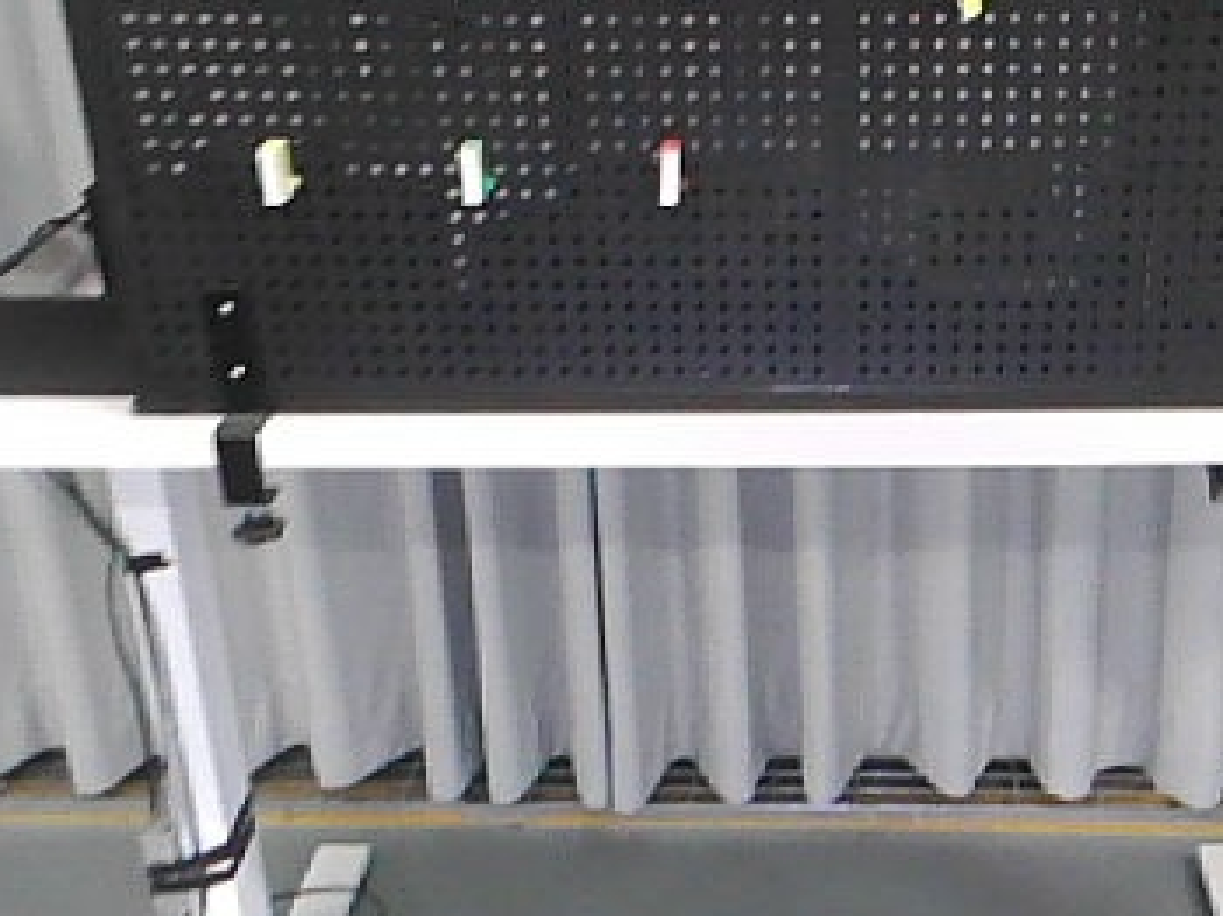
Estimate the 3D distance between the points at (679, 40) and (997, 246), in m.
0.246
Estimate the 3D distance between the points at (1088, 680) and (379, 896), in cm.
89.9
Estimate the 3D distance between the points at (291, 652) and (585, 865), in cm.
47.8
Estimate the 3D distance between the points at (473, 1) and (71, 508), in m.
1.238
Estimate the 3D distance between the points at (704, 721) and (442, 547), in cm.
39.7
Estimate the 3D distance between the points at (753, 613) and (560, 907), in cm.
42.2
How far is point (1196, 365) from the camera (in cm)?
117.4
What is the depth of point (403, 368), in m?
1.174
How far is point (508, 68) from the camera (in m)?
1.071
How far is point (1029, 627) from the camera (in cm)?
211.8
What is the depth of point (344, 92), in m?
1.078
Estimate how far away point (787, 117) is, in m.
1.093
